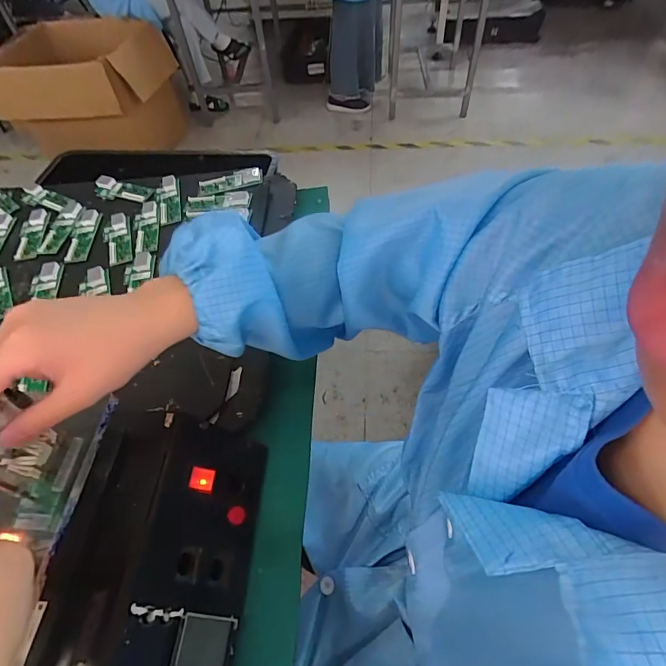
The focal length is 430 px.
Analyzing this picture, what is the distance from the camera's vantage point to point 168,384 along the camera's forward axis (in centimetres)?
44.2

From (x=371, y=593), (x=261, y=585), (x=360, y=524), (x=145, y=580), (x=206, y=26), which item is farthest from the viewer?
(x=206, y=26)

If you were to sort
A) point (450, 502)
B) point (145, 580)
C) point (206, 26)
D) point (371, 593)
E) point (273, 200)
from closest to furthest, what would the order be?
point (450, 502)
point (145, 580)
point (371, 593)
point (273, 200)
point (206, 26)

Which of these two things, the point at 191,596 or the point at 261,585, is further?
the point at 261,585

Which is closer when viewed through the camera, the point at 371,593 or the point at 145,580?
the point at 145,580

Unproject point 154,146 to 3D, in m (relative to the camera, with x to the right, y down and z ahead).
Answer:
(-0.926, -0.967, 2.212)

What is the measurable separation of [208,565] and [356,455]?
12.24 inches

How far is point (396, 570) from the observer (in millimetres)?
500

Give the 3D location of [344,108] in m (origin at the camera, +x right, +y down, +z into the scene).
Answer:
(0.061, -1.235, 2.337)

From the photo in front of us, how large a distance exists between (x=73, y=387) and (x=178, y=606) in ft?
0.568

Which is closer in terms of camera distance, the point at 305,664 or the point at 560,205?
the point at 560,205

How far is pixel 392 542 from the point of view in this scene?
51.2cm

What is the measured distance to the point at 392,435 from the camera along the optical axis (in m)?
1.302

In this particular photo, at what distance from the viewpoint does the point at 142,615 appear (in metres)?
0.285

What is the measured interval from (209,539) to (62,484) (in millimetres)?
119

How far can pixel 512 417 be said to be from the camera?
8.76 inches

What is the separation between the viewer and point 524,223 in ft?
0.870

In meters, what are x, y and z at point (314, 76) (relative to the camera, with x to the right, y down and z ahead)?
(-0.106, -1.488, 2.470)

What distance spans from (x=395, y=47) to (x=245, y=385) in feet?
8.386

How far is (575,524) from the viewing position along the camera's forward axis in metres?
0.184

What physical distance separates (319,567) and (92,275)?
18.75 inches

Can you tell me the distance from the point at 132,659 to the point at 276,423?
8.51 inches

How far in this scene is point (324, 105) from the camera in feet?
7.737
